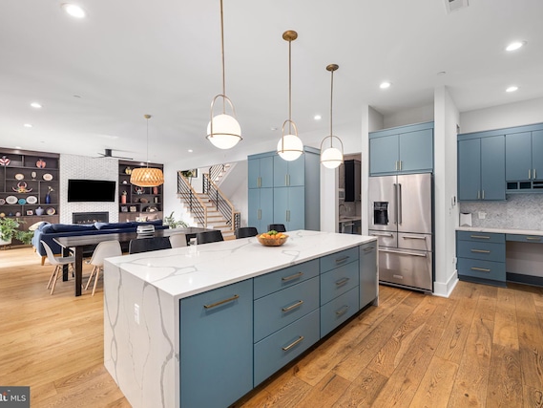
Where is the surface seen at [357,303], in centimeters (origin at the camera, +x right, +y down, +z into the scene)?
(89, 104, 284)

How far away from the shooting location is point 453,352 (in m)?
2.30

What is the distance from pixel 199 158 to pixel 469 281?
7637mm

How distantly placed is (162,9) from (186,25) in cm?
24

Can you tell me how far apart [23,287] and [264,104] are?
14.9 ft

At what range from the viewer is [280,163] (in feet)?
17.9

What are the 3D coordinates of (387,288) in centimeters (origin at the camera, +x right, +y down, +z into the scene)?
(171, 124, 400)

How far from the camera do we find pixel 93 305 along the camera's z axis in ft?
10.9

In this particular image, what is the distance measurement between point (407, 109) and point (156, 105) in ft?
13.4

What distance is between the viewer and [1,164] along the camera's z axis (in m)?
7.63

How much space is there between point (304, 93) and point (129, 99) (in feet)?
8.46

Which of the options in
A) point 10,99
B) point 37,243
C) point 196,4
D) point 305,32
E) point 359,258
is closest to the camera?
point 196,4

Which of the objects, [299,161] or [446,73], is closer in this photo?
[446,73]

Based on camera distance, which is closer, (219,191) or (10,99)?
(10,99)

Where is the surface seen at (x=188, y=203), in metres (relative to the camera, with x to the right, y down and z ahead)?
(-3.04, -0.03, 9.84)

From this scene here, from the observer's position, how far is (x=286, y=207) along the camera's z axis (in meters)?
5.35

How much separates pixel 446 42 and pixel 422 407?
3032 millimetres

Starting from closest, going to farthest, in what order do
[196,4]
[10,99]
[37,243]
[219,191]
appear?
[196,4]
[10,99]
[37,243]
[219,191]

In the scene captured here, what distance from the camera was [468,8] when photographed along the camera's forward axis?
7.01 feet

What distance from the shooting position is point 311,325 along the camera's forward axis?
85.9 inches

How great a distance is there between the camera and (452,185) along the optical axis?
13.4 ft

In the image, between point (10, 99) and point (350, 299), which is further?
point (10, 99)

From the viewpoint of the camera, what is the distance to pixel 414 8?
2.14m
